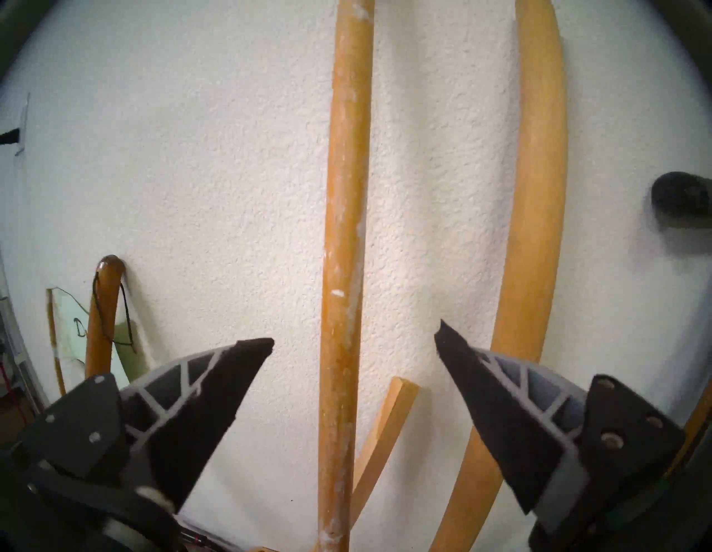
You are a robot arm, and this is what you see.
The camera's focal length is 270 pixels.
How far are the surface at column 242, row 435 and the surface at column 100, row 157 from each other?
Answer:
390mm
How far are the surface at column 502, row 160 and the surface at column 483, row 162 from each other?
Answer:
14mm
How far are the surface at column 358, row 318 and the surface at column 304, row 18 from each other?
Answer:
235mm
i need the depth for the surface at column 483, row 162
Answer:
192mm
